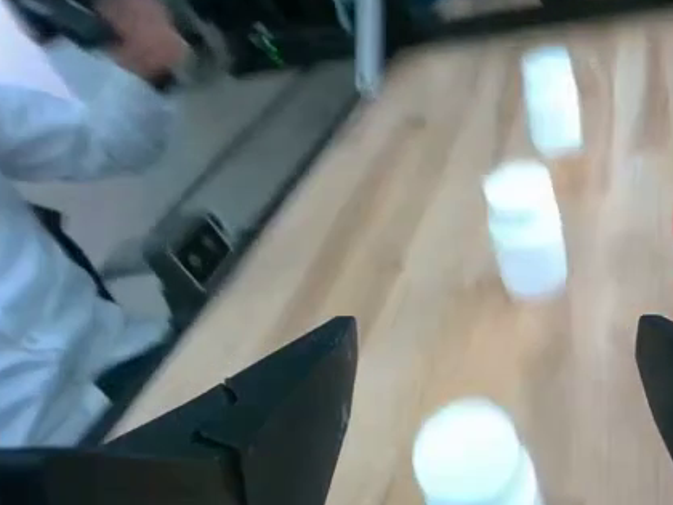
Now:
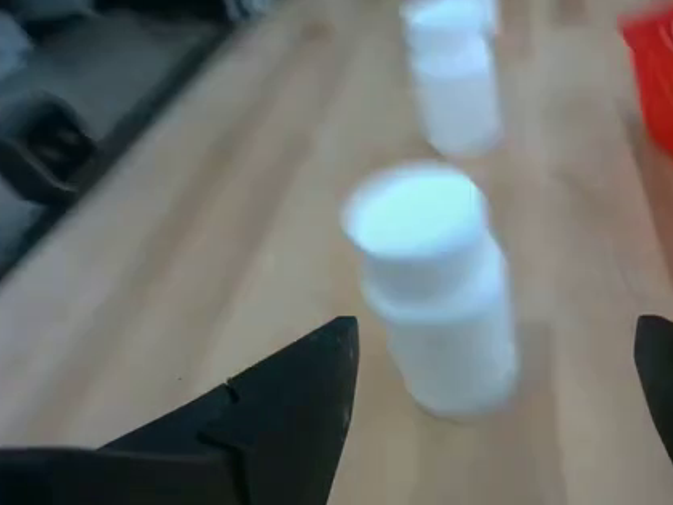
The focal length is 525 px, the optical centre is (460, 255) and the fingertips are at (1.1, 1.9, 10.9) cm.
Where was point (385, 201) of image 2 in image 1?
[437, 433]
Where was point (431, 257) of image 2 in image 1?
[477, 503]
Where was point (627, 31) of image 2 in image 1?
out of view
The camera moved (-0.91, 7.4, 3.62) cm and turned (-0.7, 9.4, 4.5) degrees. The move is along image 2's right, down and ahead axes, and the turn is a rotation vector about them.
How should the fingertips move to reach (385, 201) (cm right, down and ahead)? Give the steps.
Match in image 1: (437, 433)
Lens distortion: small
Corrected for the turn = (437, 433) rotated by (0.7, -9.4, -4.5) degrees = (364, 434)
Parallax in y = 434 − 201 = 233 px
Pixels from centre = 434 − 255 = 179 px
Depth = (focal length × move down − pixels from centre × move ahead) ÷ parallax = (525 × 7.4 − 179 × 3.62) ÷ 233 = (3885 − 647.98) ÷ 233 = 3237.02 ÷ 233 = 13.9 cm
Right of the camera = (x − centre x) × depth ÷ focal length = (385 − 460) × 13.9 ÷ 525 = -2.0 cm
Down from the camera = (y − centre y) × depth ÷ focal length = (201 − 255) × 13.9 ÷ 525 = -1.4 cm
From the fingertips = (right, down, depth) − fingertips = (-2.0, -1.4, 13.9) − (1.1, 1.9, 10.9) = (-3.1, -3.3, 3.0) cm
Between the fingers? no
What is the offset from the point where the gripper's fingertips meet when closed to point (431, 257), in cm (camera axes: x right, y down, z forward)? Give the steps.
Match in image 1: (477, 503)
Lens distortion: small
Corrected for the turn = (477, 503) rotated by (0.7, -9.4, -4.5) degrees = (410, 498)
Parallax in y = 498 − 257 = 241 px
Pixels from centre = 498 − 255 = 243 px
Depth = (focal length × move down − pixels from centre × move ahead) ÷ parallax = (525 × 7.4 − 243 × 3.62) ÷ 241 = (3885 − 879.66) ÷ 241 = 3005.34 ÷ 241 = 12.5 cm
Right of the camera = (x − centre x) × depth ÷ focal length = (431 − 460) × 12.5 ÷ 525 = -0.7 cm
Down from the camera = (y − centre y) × depth ÷ focal length = (257 − 255) × 12.5 ÷ 525 = 0.0 cm
From the fingertips = (right, down, depth) − fingertips = (-0.7, 0.0, 12.5) − (1.1, 1.9, 10.9) = (-1.8, -1.9, 1.6) cm
Between the fingers? no
